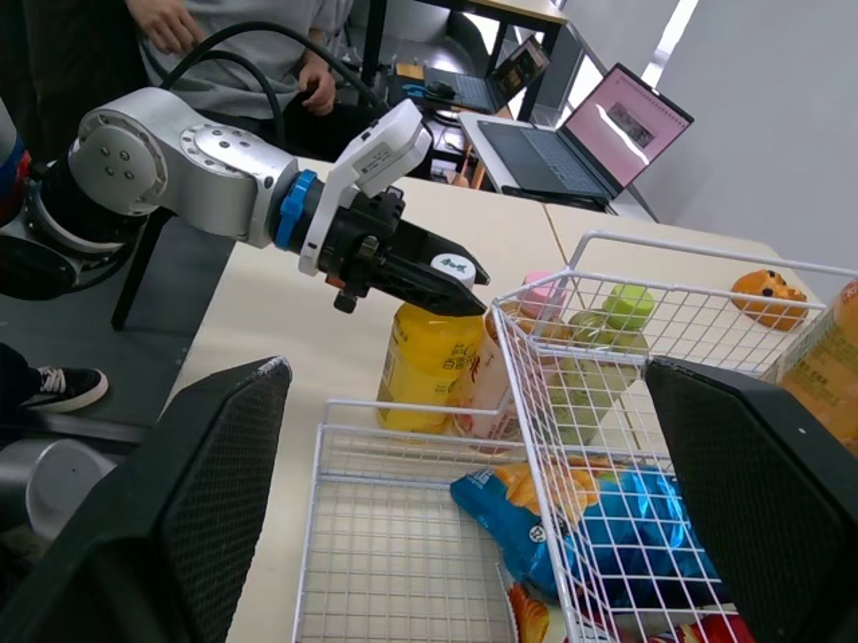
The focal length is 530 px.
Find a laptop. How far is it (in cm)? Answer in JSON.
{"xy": [585, 161], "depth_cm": 103.4}
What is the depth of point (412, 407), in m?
0.323
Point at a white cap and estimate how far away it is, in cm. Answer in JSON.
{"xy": [457, 267], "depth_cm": 31.8}
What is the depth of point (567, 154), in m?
1.043
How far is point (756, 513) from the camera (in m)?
0.070
